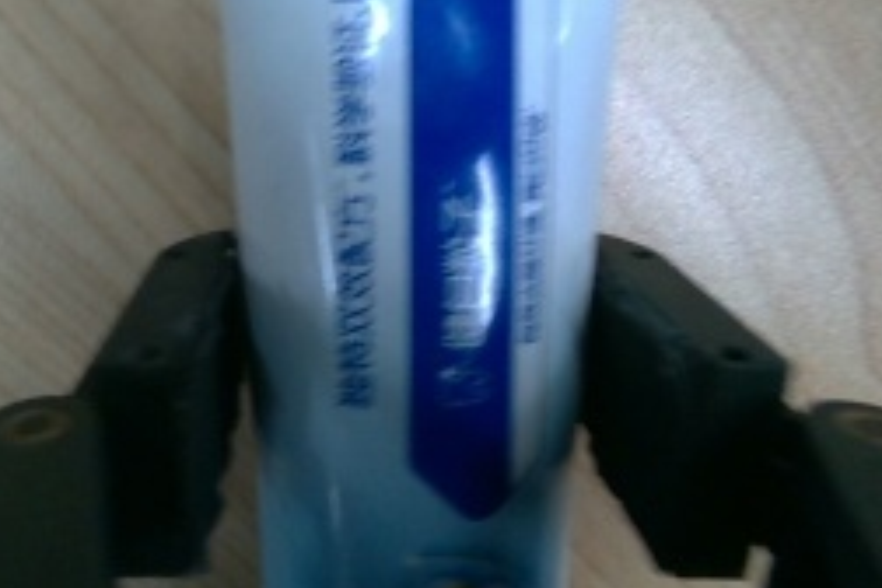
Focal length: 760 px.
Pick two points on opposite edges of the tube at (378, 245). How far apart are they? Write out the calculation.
Real size ≈ 3.4 cm
Endpoints: (243, 245), (593, 245)
Size in pixels = 593 - 243 = 350 px
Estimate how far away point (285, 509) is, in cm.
7.8
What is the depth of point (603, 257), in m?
0.084
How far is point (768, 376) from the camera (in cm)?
6.5
